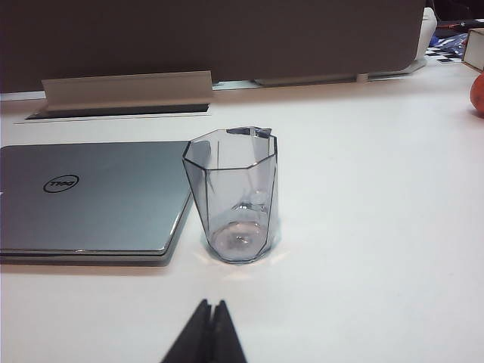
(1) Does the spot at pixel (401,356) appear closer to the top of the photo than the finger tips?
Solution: No
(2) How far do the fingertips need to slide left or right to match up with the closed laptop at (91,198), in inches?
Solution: Left by 6.7 in
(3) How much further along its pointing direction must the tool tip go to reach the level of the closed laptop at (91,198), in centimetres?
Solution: About 25.3 cm
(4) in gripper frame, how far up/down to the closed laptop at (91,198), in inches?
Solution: Down by 5.4 in
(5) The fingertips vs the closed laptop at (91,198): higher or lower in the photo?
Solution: Lower
